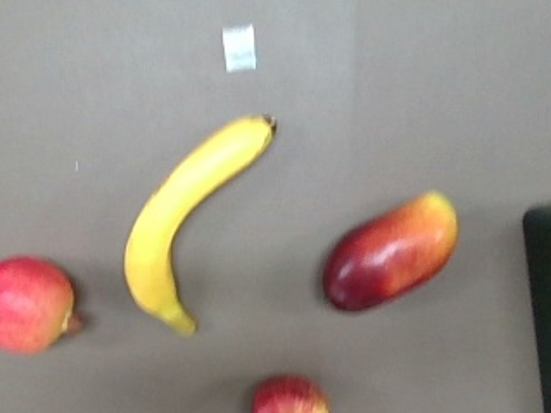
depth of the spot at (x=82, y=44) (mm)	538
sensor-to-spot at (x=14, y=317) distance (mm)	492
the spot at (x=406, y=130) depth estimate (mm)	565
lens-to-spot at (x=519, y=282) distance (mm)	587
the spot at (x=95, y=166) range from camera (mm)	548
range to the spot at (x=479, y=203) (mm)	577
